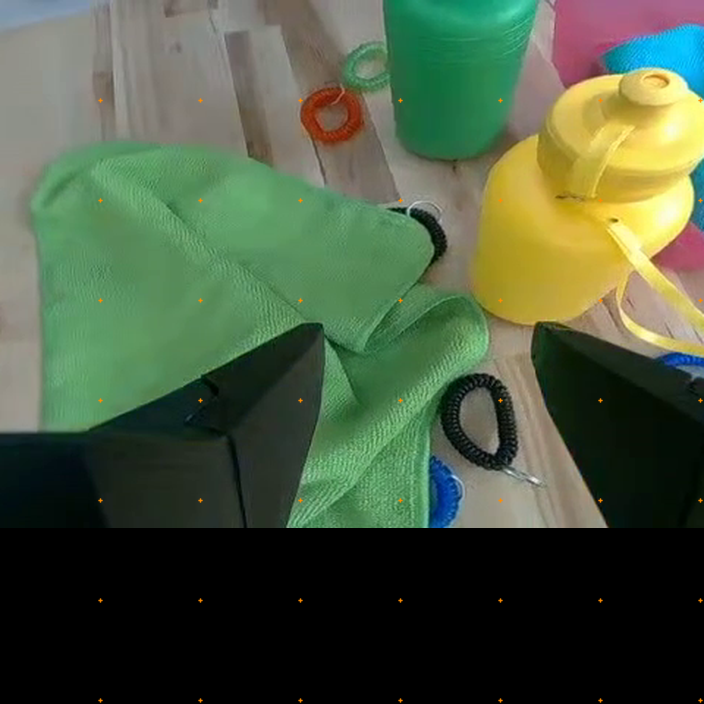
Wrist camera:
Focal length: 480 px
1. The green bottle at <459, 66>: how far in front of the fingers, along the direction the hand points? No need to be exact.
18cm.
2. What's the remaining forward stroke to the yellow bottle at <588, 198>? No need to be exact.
7cm.
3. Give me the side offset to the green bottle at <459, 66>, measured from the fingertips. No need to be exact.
4cm to the right.
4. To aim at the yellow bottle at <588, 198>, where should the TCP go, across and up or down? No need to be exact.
6cm to the right, 2cm up.
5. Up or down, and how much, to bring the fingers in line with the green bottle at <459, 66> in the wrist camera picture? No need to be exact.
7cm up.
